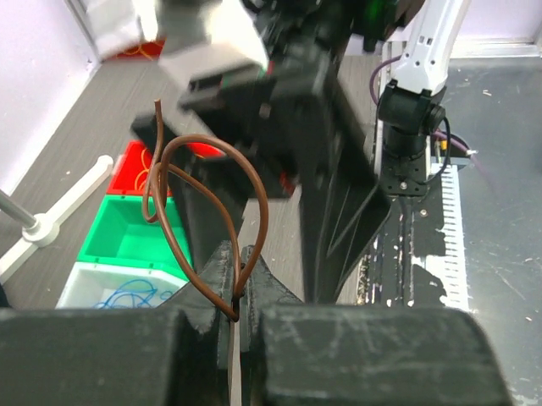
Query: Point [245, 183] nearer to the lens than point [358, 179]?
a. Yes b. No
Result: b
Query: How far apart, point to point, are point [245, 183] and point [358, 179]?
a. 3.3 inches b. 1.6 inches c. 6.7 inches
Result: a
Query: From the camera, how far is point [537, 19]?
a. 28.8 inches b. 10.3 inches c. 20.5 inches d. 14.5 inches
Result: a
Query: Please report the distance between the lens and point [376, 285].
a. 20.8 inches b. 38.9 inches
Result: a
